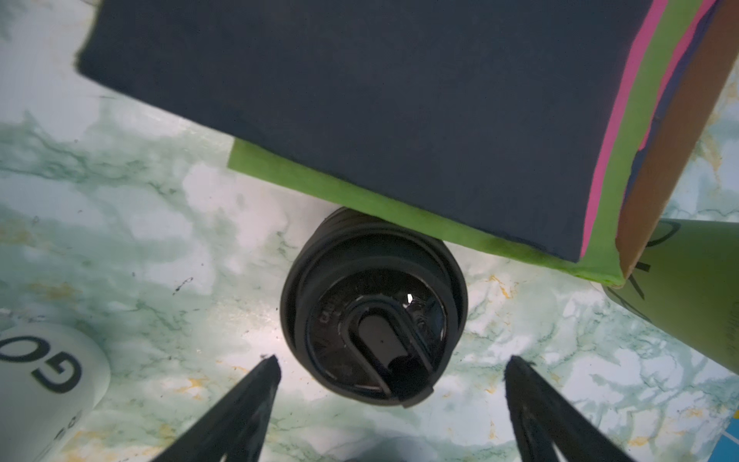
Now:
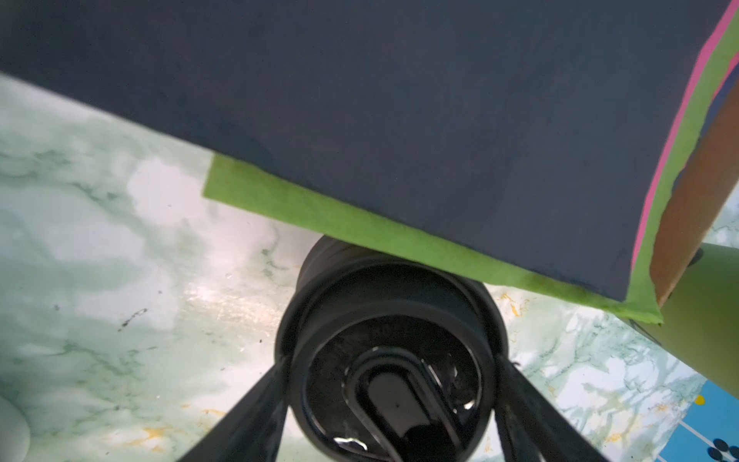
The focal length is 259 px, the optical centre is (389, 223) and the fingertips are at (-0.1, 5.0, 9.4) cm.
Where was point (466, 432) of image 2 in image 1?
[436, 359]
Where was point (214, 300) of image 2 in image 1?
[241, 272]
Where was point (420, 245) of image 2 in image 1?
[378, 204]
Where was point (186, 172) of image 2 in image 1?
[221, 172]
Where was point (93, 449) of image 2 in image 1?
[152, 391]
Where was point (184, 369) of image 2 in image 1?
[219, 329]
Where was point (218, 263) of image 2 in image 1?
[244, 242]
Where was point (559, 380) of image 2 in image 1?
[563, 369]
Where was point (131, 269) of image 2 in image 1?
[183, 246]
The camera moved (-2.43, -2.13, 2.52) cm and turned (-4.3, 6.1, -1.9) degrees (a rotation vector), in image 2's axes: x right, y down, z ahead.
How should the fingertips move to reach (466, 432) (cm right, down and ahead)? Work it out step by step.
In image 1: (436, 359)
Lens distortion: small
Without the rotation = (436, 359) rotated by (4.3, -6.1, 1.9) degrees = (403, 335)
Shift in y = 335 - 432 = -97 px
Pixels from centre = 335 - 223 = 112 px
Depth = (focal length * move down - pixels from centre * move ahead) / shift = (259 * (-2.13) - 112 * 2.52) / (-97) = (-551.67 - 282.24) / (-97) = -833.91 / (-97) = 8.6 cm
Right of the camera ~ 2.5 cm
Down from the camera ~ 6.5 cm
Offset = (right, down, depth) - fingertips = (2.5, 6.5, 8.6) - (-0.1, 5.0, 9.4) = (2.6, 1.5, -0.8) cm
Is that point where the fingertips would close? maybe
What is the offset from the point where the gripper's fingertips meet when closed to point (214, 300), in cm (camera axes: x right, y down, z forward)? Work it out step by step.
In image 1: (241, 272)
Lens distortion: small
Without the rotation = (241, 272) rotated by (4.3, -6.1, 1.9) degrees = (202, 249)
Shift in y = 249 - 300 = -51 px
Pixels from centre = 249 - 223 = 26 px
Depth = (focal length * move down - pixels from centre * move ahead) / shift = (259 * (-2.13) - 26 * 2.52) / (-51) = (-551.67 - 65.52) / (-51) = -617.19 / (-51) = 12.1 cm
Right of the camera ~ -8.3 cm
Down from the camera ~ 3.4 cm
Offset = (right, down, depth) - fingertips = (-8.3, 3.4, 12.1) - (-0.1, 5.0, 9.4) = (-8.2, -1.6, 2.7) cm
Is that point where the fingertips would close? no
